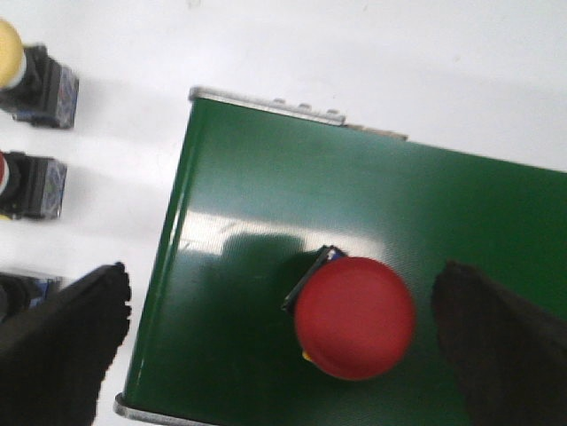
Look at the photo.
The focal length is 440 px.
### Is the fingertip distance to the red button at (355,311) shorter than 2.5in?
yes

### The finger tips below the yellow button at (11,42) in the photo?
yes

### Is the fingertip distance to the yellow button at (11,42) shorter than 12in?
yes

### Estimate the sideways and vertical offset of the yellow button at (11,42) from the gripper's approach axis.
left 5.0in; up 2.6in

